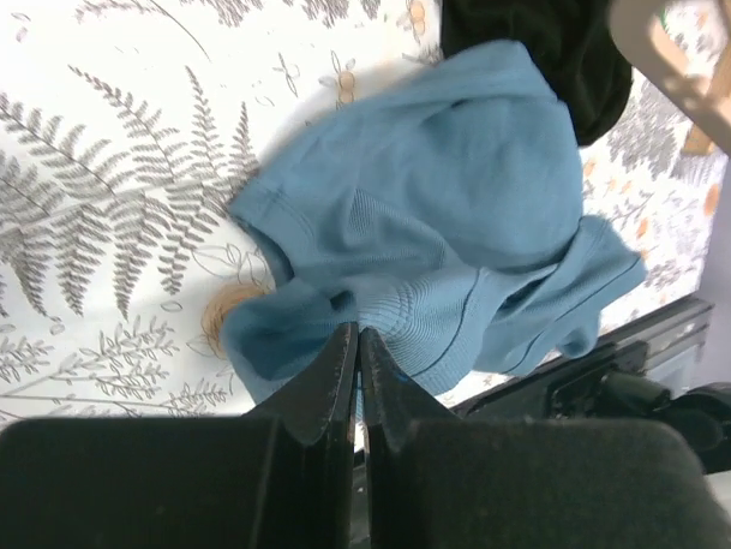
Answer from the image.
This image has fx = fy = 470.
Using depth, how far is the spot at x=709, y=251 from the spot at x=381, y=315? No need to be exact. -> It comes to 64 centimeters.
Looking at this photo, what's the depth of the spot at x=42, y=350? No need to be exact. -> Looks like 19 centimeters.
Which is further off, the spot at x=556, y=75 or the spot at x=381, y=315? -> That's the spot at x=556, y=75.
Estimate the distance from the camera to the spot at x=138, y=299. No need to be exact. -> Around 21 centimeters.
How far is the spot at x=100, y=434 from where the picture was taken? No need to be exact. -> Roughly 3 centimeters from the viewpoint.
